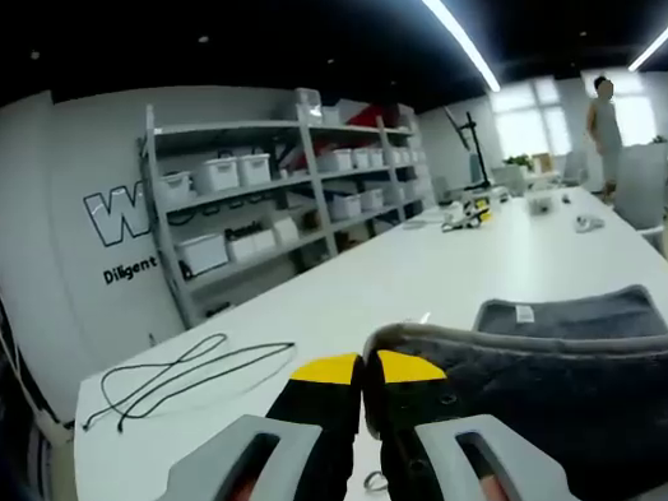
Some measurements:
- What distance is pixel [561, 75] from the camera at in m? No need to be exact.
- The z-distance from the camera to pixel [561, 75] is 3.1 meters.
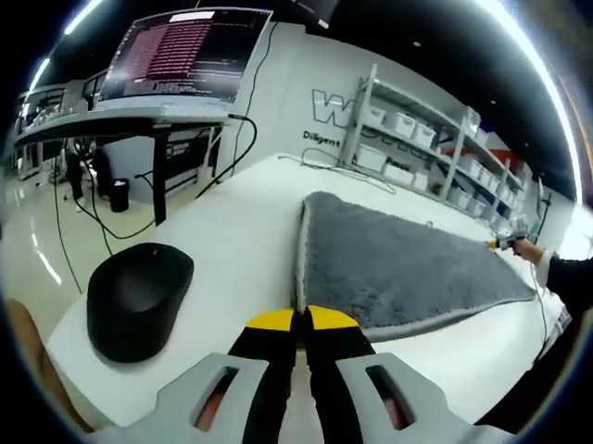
- What distance is pixel [362, 72] from the camera at in m? No need to be exact.
- The z-distance from the camera to pixel [362, 72] is 2.2 meters.
